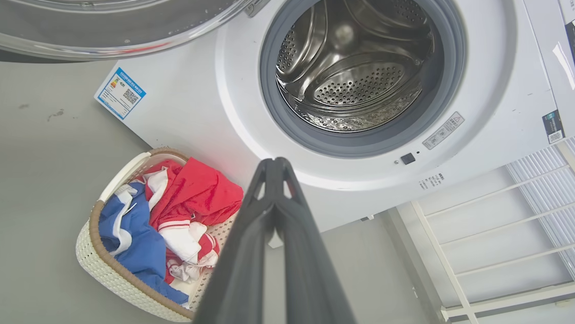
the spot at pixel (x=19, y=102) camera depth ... 442 millimetres
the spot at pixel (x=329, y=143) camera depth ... 536 millimetres
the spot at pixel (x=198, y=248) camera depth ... 485 millimetres
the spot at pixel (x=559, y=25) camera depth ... 336 millimetres
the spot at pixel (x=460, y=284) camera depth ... 1802 millimetres
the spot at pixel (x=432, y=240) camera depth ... 1918 millimetres
